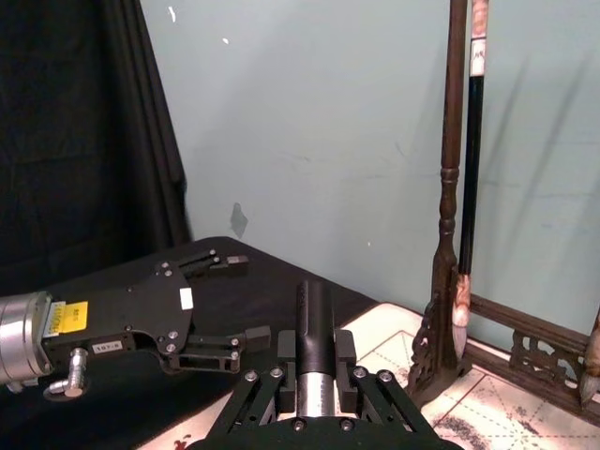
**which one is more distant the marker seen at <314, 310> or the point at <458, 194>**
The point at <458, 194>, I'd say.

